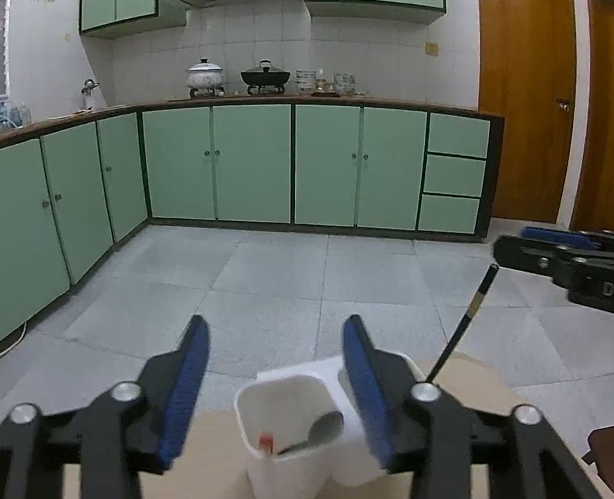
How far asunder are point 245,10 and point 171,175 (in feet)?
4.12

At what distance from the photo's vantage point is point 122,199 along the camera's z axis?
5.982 ft

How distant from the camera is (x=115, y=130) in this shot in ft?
5.46

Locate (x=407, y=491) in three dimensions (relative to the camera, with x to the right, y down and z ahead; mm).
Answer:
(103, 235, 281)

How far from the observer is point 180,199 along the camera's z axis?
6.926 feet

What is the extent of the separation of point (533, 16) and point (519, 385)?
244.4 centimetres

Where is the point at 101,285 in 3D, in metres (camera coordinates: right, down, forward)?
(-0.968, 0.178, 1.489)

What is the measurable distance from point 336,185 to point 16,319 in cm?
172.1

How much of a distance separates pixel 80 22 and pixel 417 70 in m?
2.33

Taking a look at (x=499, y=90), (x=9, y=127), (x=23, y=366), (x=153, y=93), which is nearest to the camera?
(x=23, y=366)

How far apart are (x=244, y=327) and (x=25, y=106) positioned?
5.641 ft

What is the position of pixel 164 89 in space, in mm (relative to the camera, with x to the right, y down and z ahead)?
(-1038, -1184, 2302)

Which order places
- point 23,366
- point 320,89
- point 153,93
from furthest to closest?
point 153,93, point 320,89, point 23,366

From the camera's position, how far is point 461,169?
1.84 metres

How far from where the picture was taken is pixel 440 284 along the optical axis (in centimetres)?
161.1

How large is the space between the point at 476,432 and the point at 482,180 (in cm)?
207.8

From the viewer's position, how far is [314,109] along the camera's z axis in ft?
5.90

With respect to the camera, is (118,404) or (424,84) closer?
(118,404)

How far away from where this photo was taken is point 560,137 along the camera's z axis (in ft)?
7.07

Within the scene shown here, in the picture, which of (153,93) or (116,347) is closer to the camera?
(116,347)

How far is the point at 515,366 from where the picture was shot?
1094mm

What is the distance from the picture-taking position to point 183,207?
2.13 meters
